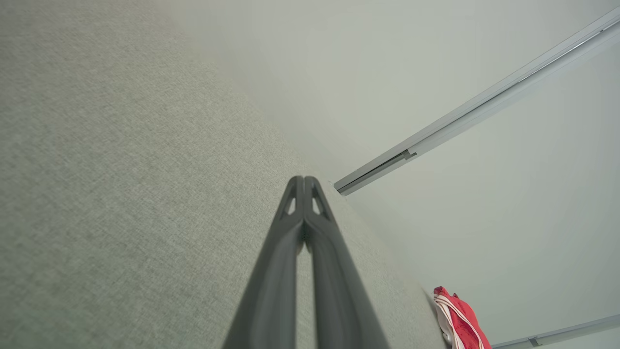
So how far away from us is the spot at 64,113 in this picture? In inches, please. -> The spot at 64,113 sits 6 in from the camera.
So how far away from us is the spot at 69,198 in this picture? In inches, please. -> The spot at 69,198 sits 5 in from the camera.
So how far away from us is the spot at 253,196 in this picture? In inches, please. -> The spot at 253,196 sits 10 in from the camera.
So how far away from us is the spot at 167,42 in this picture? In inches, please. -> The spot at 167,42 sits 12 in from the camera.
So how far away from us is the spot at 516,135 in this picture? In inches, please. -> The spot at 516,135 sits 25 in from the camera.
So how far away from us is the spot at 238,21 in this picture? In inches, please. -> The spot at 238,21 sits 24 in from the camera.
